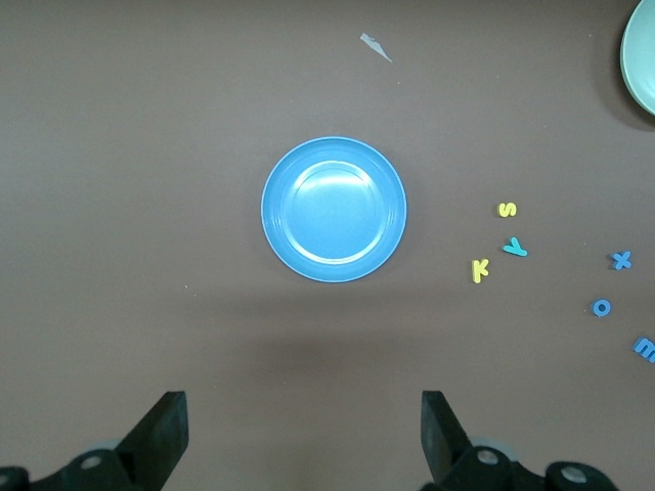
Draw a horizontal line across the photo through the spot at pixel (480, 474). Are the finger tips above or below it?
above
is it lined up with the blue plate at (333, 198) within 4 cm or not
nope
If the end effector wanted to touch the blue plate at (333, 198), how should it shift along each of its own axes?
right 1.3 cm; up 9.9 cm; forward 40.1 cm
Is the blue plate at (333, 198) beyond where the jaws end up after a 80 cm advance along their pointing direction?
nope
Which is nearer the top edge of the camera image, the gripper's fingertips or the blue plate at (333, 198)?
the blue plate at (333, 198)
